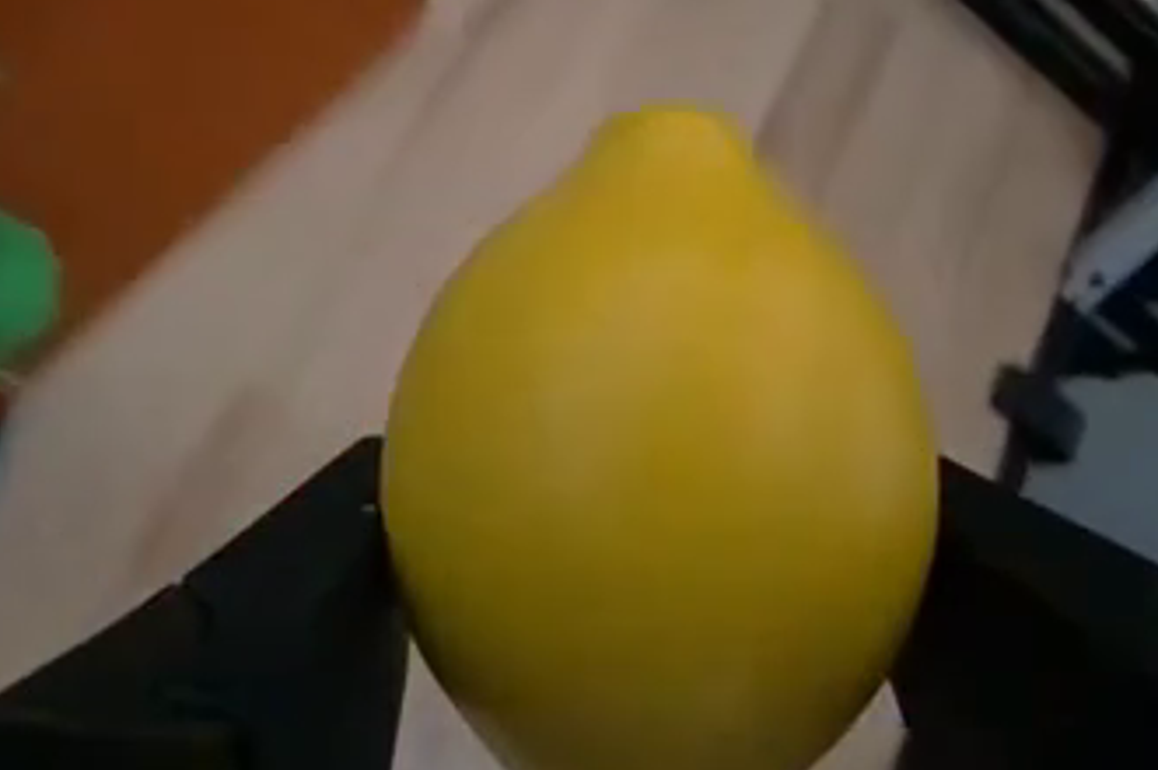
### How wide should I open the fingers to get around the yellow lemon seen at (659,488)? A rough figure will do. Spell it out.
five centimetres

### I'd like the distance from the camera to the yellow lemon seen at (659,488). A rough figure will do. Spell it out.
eight centimetres

